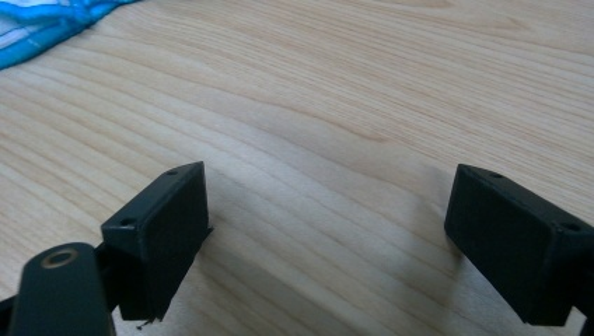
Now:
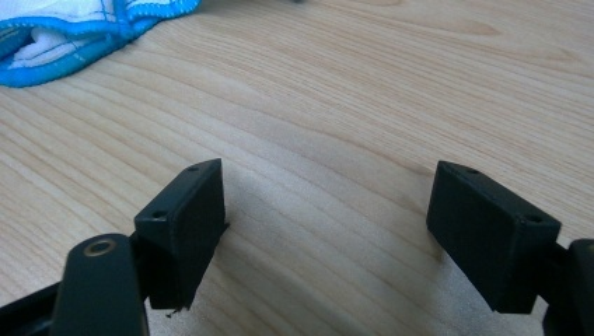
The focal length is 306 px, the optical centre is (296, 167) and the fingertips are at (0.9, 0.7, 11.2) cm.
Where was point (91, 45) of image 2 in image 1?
[46, 30]
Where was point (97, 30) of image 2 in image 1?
[49, 14]
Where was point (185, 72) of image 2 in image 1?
[144, 54]
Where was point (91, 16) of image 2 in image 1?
[43, 1]
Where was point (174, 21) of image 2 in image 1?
[132, 6]
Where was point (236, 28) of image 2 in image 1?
[195, 10]
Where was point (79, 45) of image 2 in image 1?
[32, 30]
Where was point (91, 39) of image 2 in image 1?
[46, 24]
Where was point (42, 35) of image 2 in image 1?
out of view
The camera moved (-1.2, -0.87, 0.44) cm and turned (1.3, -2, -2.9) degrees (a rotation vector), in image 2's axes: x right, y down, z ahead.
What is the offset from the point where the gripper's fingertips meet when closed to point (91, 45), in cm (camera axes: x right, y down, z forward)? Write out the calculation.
In image 1: (46, 30)
Lens distortion: small
With the camera's turn undone = (46, 30) rotated by (-1.3, 2, 2.9) degrees = (72, 30)
Shift in x = 72 - 91 = -19 px
Pixels from centre = 72 - 296 = -224 px
Depth = (focal length * move right - pixels from centre * move ahead) / shift = (306 * (-1.2) - (-224) * 0.44) / (-19) = (-367.2 - (-98.56)) / (-19) = -268.64 / (-19) = 14.1 cm
Right of the camera: about -9.6 cm
Down from the camera: about -5.7 cm
From the fingertips = (right, down, depth) - fingertips = (-9.6, -5.7, 14.1) - (0.9, 0.7, 11.2) = (-10.5, -6.4, 2.9) cm
Between the fingers? no
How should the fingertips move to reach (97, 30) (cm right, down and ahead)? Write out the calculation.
In image 1: (49, 14)
Lens distortion: small
With the camera's turn undone = (49, 14) rotated by (-1.3, 2, 2.9) degrees = (76, 15)
Shift in x = 76 - 97 = -21 px
Pixels from centre = 76 - 296 = -220 px
Depth = (focal length * move right - pixels from centre * move ahead) / shift = (306 * (-1.2) - (-220) * 0.44) / (-21) = (-367.2 - (-96.8)) / (-21) = -270.4 / (-21) = 12.9 cm
Right of the camera: about -8.5 cm
Down from the camera: about -5.9 cm
From the fingertips = (right, down, depth) - fingertips = (-8.5, -5.9, 12.9) - (0.9, 0.7, 11.2) = (-9.4, -6.6, 1.7) cm
Between the fingers? no
